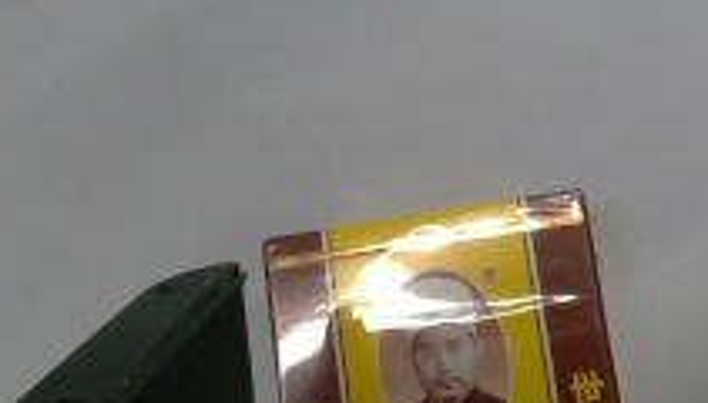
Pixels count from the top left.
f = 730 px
Quick one: the spot at (702, 310) nearer the lens than the spot at (421, 5)? Answer: yes
Let me know the depth of the spot at (488, 112). Give it in cm. Answer: Relative to the camera, the spot at (488, 112) sits at a depth of 16 cm.
Along the viewing direction, how far away is the spot at (662, 1) (cm)? Answer: The spot at (662, 1) appears at a camera distance of 16 cm.
I'd like the distance from the camera to the spot at (468, 290). Give it in cm. Answer: Relative to the camera, the spot at (468, 290) sits at a depth of 13 cm.
Is the spot at (38, 367) or the spot at (508, 233) the nearer one? Answer: Between the spot at (38, 367) and the spot at (508, 233), the one more in the foreground is the spot at (508, 233).
